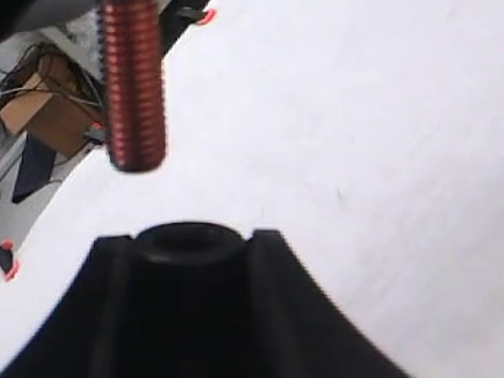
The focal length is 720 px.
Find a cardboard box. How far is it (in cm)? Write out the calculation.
Location: (46, 110)
Edges: (39, 140), (71, 67)
Size in the image = √((71 − 39)² + (140 − 67)²) = 80 px
Actual size ≈ 24.7 cm
Depth = focal length × actual size / size in the image = 720 × 24.7 / 80 = 222.3 cm
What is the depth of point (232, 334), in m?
0.11
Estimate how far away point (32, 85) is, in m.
2.15
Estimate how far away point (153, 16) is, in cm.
10.0
